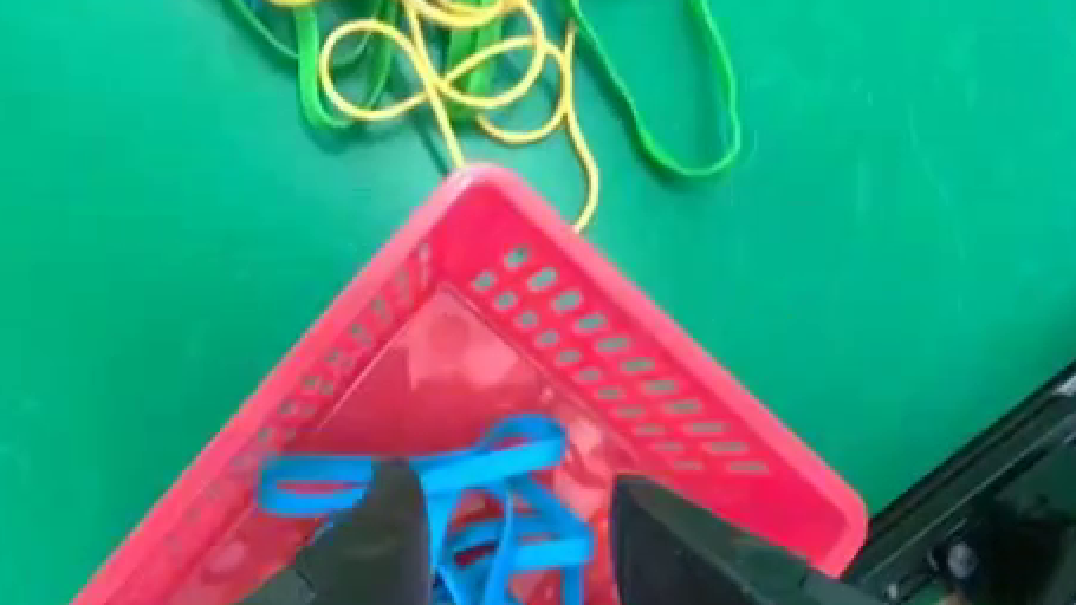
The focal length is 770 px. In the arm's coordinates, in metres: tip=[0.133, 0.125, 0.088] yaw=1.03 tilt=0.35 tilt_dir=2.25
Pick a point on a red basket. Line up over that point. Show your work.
Red basket: at (639, 391)
Where the gripper would land: (451, 431)
Error right in the image ≈ 0.040 m
Error up in the image ≈ 0.011 m
Image right, in the arm's axes = (cos(yaw), sin(yaw)) = (cos(1.03), sin(1.03)) = (0.515, 0.857)
Image up, in the arm's axes = (-sin(yaw), cos(yaw)) = (-0.857, 0.515)
Move = error right × image right + error up × image up = 0.040 × (0.515, 0.857) + 0.011 × (-0.857, 0.515) = (0.011, 0.040) m
Goal = tip + move = (0.133, 0.125) + (0.011, 0.040) = (0.144, 0.165) m
Length of the move = √(0.011² + 0.040²) = 0.041 m
Already lined up (within 0.02 m)? 0.041 ≥ 0.02, so no
